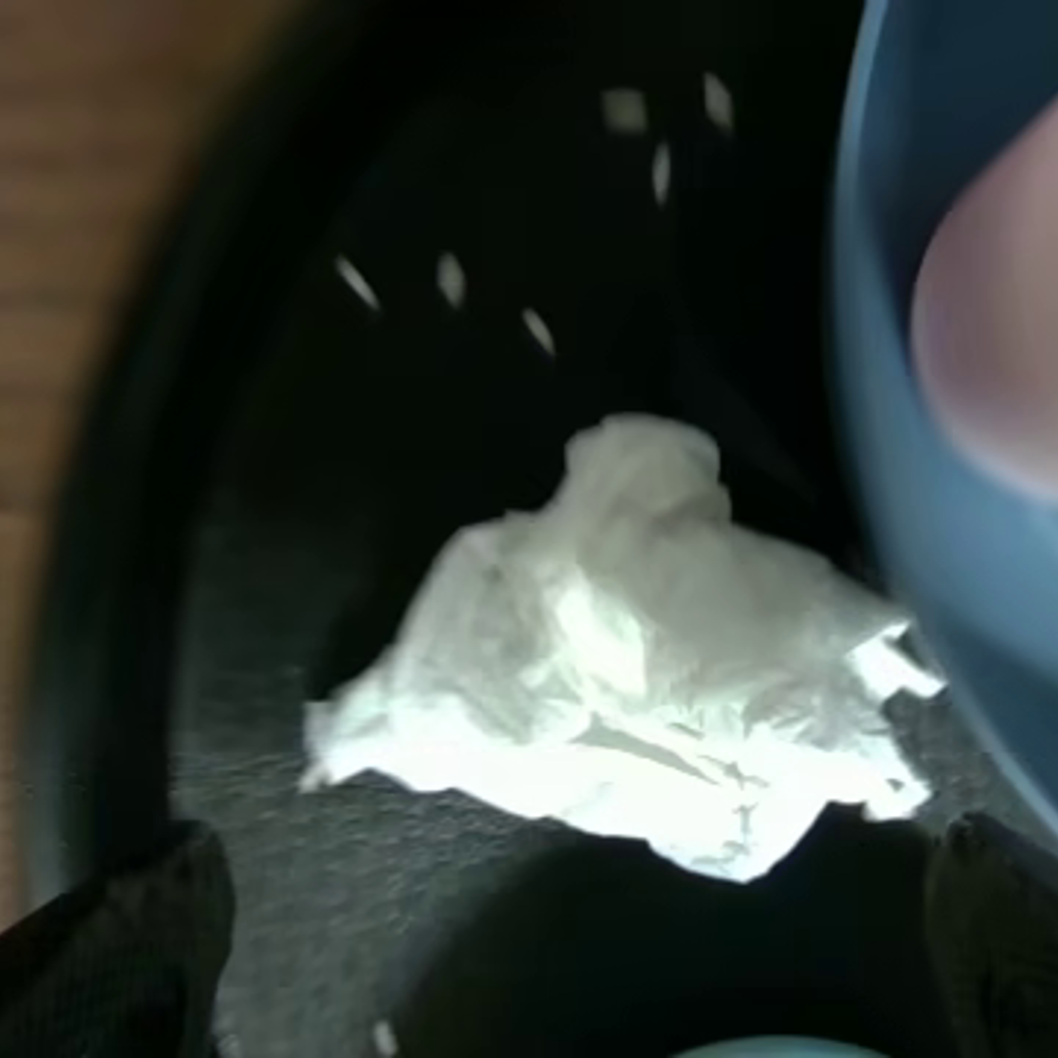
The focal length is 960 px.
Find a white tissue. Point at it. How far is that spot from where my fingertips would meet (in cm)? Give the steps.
Where the fingertips would meet: at (572, 869), depth: about 9.5 cm
White tissue: at (639, 674), depth: about 13.5 cm
Forward = object depth - fingertip depth = 13.5 - 9.5 = 4.0 cm
Right of the fingertips: about 0.9 cm
Down from the fingertips: about -1.4 cm
Straight-line distance = sqrt(forward^2 + right^2 + down^2) = sqrt(4.0^2 + 0.9^2 + (-1.4)^2) = 4.3 cm
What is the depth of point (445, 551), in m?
0.15
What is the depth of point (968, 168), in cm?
15.1
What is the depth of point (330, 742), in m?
0.15
